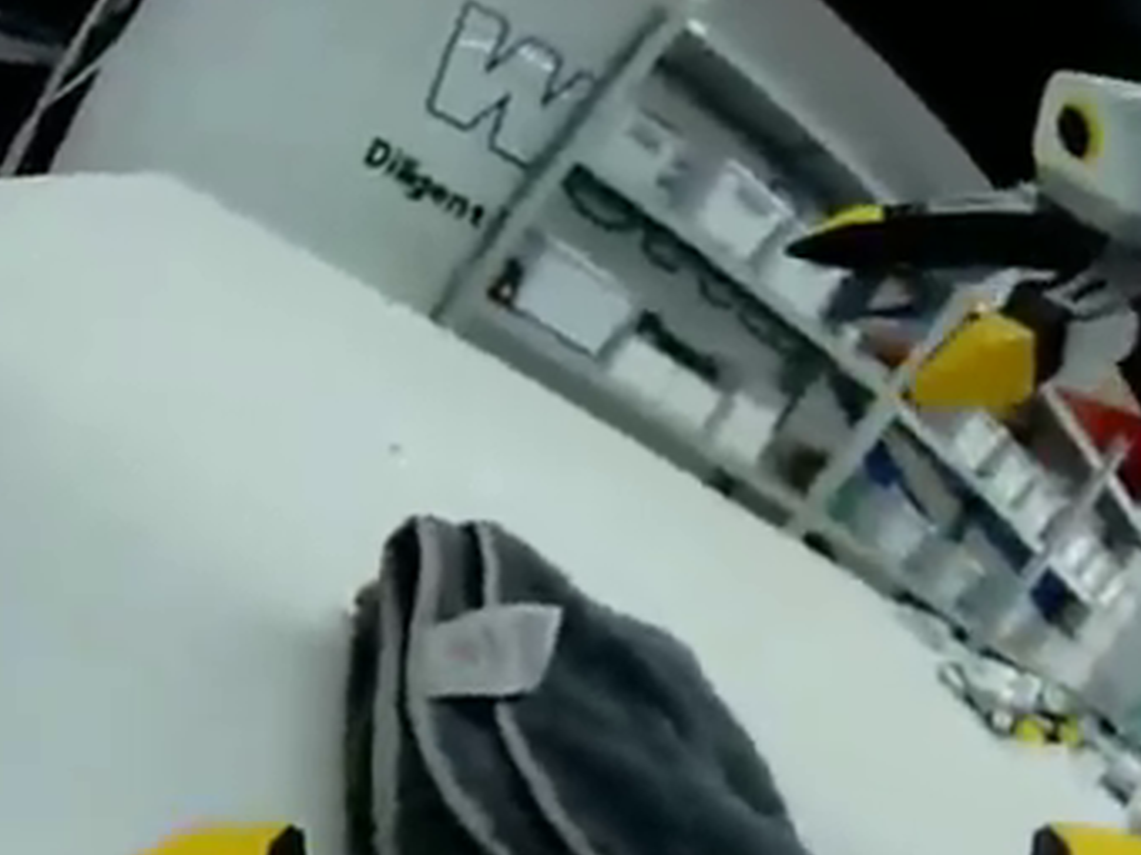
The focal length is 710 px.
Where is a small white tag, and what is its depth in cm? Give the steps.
Location: (488, 652)
Opposite edges: (486, 613), (490, 696)
Size in the image = √((490 − 486)² + (696 − 613)²) = 83 px
Physical size ≈ 2.7 cm
Depth = focal length × physical size ÷ size in the image = 710 × 2.7 ÷ 83 = 23.1 cm
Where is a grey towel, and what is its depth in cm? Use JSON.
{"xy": [585, 819], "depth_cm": 20.2}
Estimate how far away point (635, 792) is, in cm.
22.5
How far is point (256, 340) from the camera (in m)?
0.503
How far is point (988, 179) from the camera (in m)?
3.018
